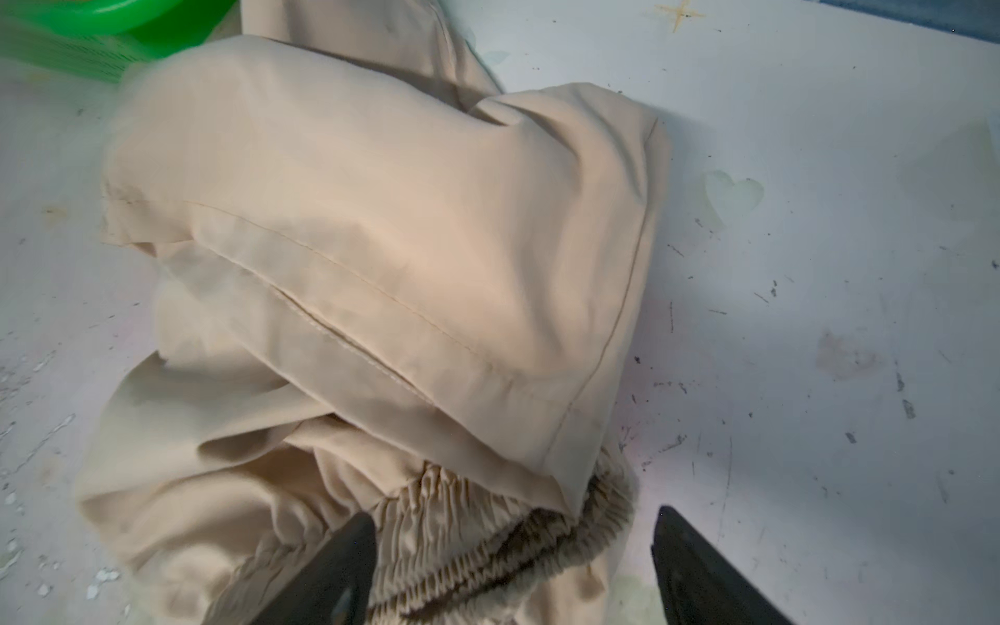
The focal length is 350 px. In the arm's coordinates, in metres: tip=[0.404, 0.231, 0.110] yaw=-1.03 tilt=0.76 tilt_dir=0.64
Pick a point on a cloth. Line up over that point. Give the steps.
Cloth: at (397, 235)
Where the gripper would land: (521, 481)
Gap right in the picture ≈ -0.045 m
Gap up in the picture ≈ 0.096 m
Picture right, in the arm's axes = (cos(yaw), sin(yaw)) = (cos(-1.03), sin(-1.03)) = (0.515, -0.857)
Picture up, in the arm's axes = (-sin(yaw), cos(yaw)) = (0.857, 0.515)
Move = gap right * picture right + gap up * picture up = -0.045 * (0.515, -0.857) + 0.096 * (0.857, 0.515) = (0.059, 0.088) m
Goal = tip + move = (0.404, 0.231) + (0.059, 0.088) = (0.463, 0.319) m
Length of the move = sqrt(0.059^2 + 0.088^2) = 0.106 m
Lined up before the move (within 0.02 m)? 0.106 >= 0.02, so no
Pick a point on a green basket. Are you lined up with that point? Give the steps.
Green basket: at (126, 40)
Where the gripper would land: (521, 481)
Gap right in the picture ≈ -0.189 m
Gap up in the picture ≈ 0.201 m
Picture right, in the arm's axes = (cos(yaw), sin(yaw)) = (cos(-1.03), sin(-1.03)) = (0.515, -0.857)
Picture up, in the arm's axes = (-sin(yaw), cos(yaw)) = (0.857, 0.515)
Move = gap right * picture right + gap up * picture up = -0.189 * (0.515, -0.857) + 0.201 * (0.857, 0.515) = (0.075, 0.265) m
Goal = tip + move = (0.404, 0.231) + (0.075, 0.265) = (0.479, 0.496) m
Length of the move = sqrt(0.075^2 + 0.265^2) = 0.275 m
Lined up (within 0.02 m)? 0.275 >= 0.02, so no
